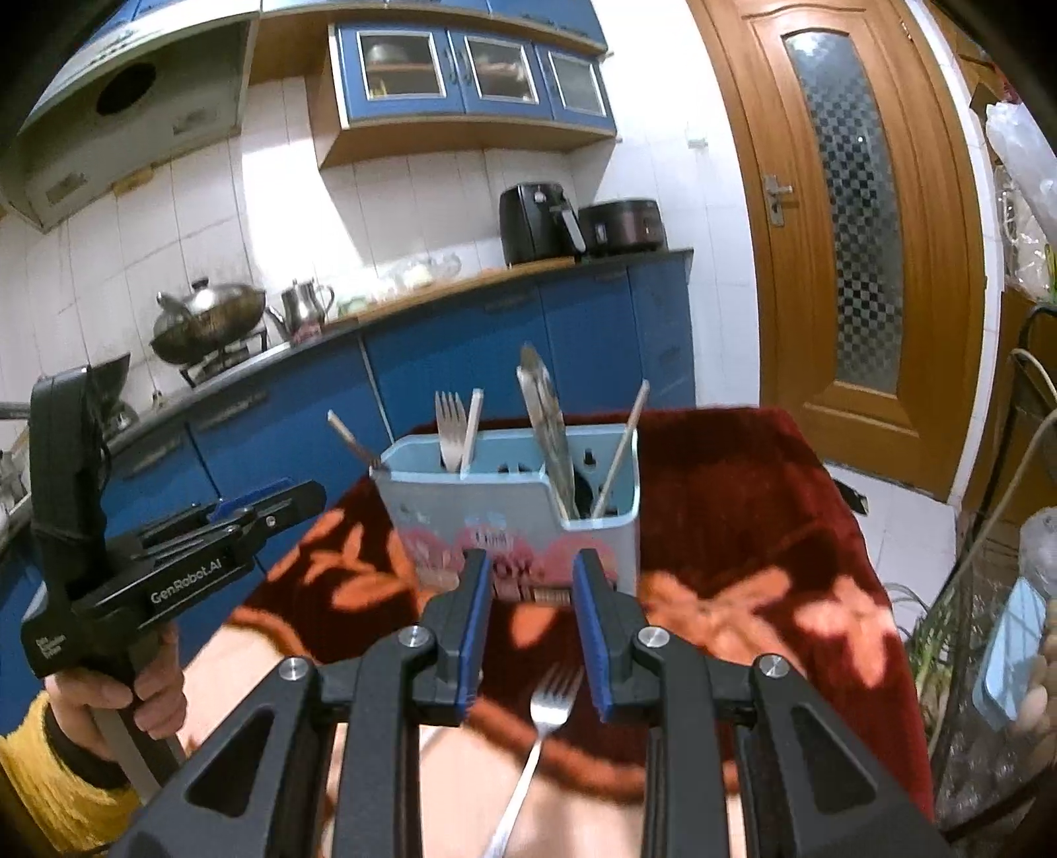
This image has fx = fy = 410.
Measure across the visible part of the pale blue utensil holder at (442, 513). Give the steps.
Real size: about 12.8 cm
Edge pixels: (506, 429), (506, 600)
Size in the image = 600 - 429 = 171 px
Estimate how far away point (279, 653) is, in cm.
27.0
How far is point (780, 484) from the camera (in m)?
0.33
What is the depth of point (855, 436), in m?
1.09
